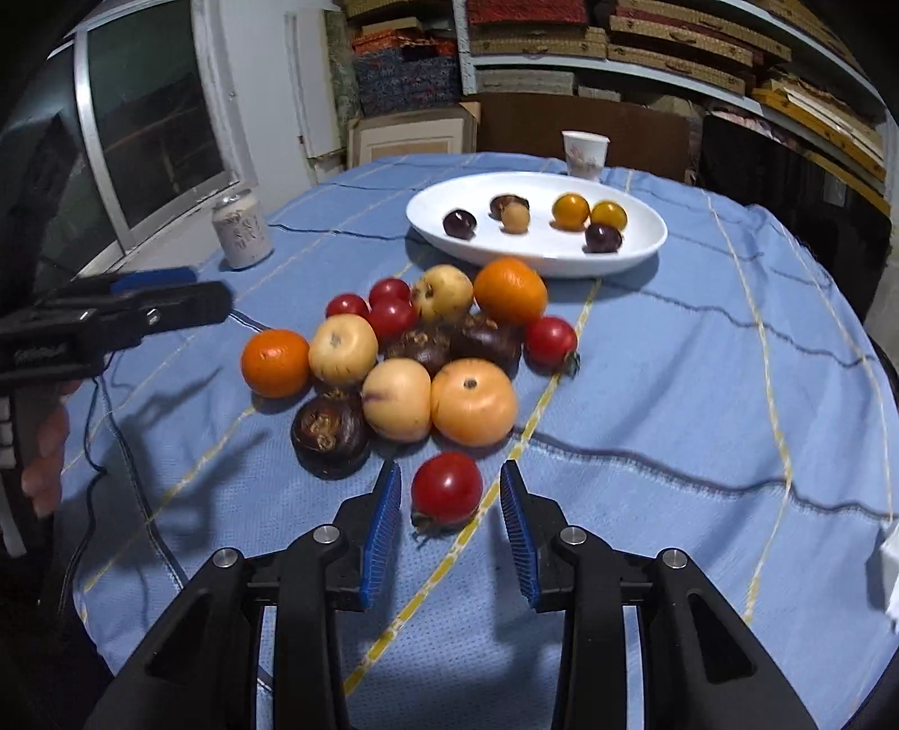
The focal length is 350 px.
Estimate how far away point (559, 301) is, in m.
0.243
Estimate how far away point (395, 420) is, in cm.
15.0
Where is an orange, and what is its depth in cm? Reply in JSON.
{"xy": [276, 356], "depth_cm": 18.2}
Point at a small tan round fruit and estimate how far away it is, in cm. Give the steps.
Location: (344, 343)
Endpoints: (327, 384), (361, 317)
Apparent size = √((361 - 327)² + (384 - 317)²) = 75 px
Actual size ≈ 4.3 cm
Distance from the camera = focal length × actual size / apparent size = 350 × 4.3 / 75 = 20.1 cm
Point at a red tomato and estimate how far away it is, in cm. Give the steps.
Location: (550, 341)
Endpoints: (524, 338), (576, 349)
Apparent size = √((576 - 524)² + (349 - 338)²) = 53 px
Actual size ≈ 3.0 cm
Distance from the camera = focal length × actual size / apparent size = 350 × 3.0 / 53 = 19.8 cm
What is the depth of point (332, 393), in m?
0.174
